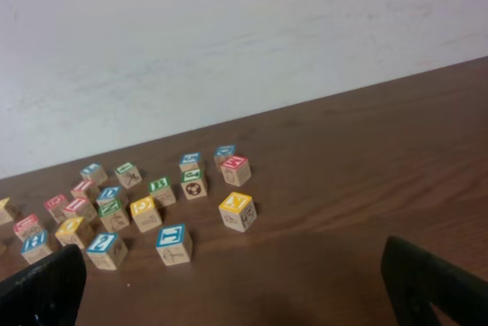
- How wide must the gripper open to fit around the blue-lettered cube near (173, 245)? No need to be exact.
- 4 cm.
